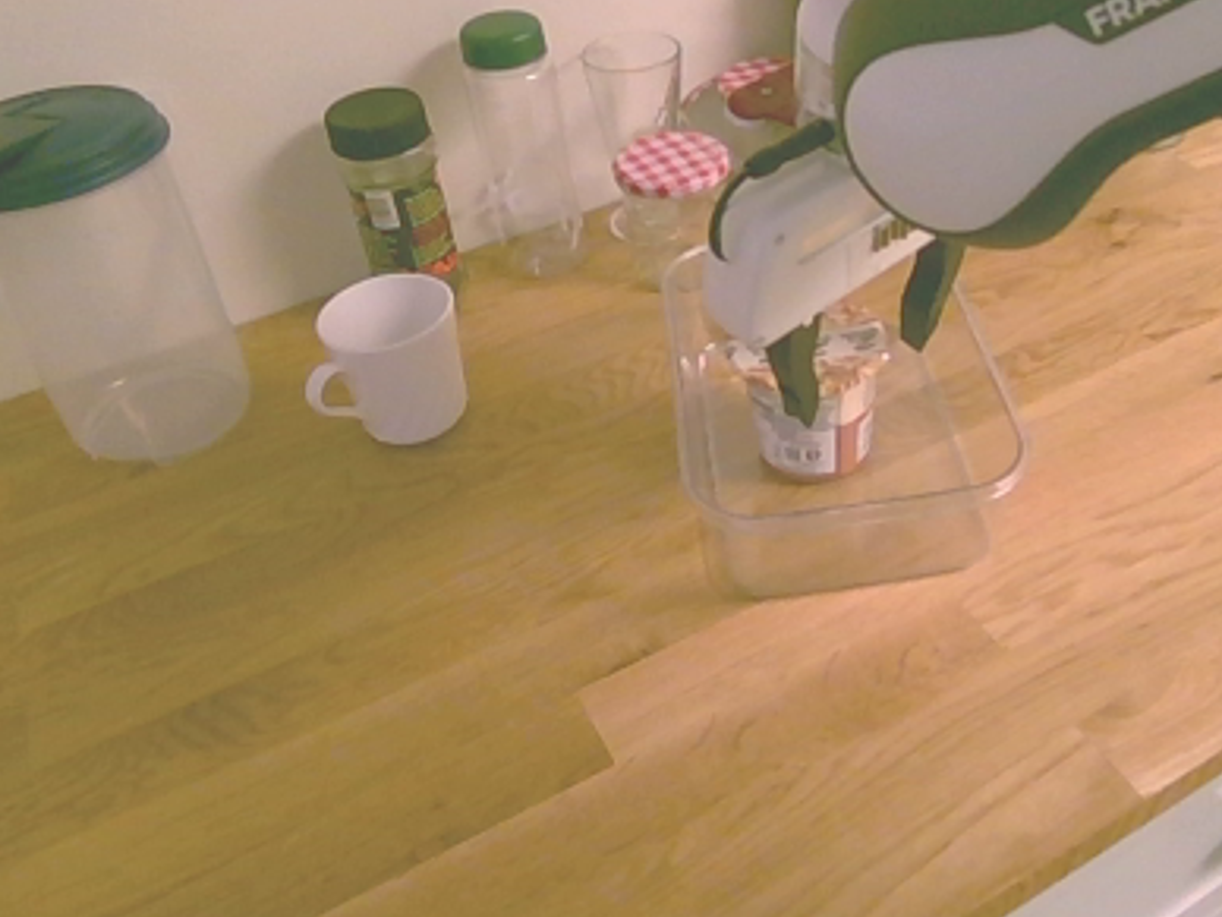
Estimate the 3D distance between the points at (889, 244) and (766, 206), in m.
0.093
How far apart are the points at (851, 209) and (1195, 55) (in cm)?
24.1
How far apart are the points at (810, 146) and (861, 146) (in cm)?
12.4
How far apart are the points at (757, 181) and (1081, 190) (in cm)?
17.2
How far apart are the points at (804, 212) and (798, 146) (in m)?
0.028
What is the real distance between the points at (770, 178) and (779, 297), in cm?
5.8
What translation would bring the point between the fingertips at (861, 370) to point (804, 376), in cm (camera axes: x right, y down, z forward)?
-3.3, 0.2, -6.2
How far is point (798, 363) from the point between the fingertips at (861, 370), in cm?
7.5
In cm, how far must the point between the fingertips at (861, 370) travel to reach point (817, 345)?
8.0
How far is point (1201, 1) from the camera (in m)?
0.331
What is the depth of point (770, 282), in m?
0.548
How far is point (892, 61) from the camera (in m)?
0.389
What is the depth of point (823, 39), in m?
0.516
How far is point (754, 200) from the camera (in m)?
0.531
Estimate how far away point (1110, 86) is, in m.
0.358
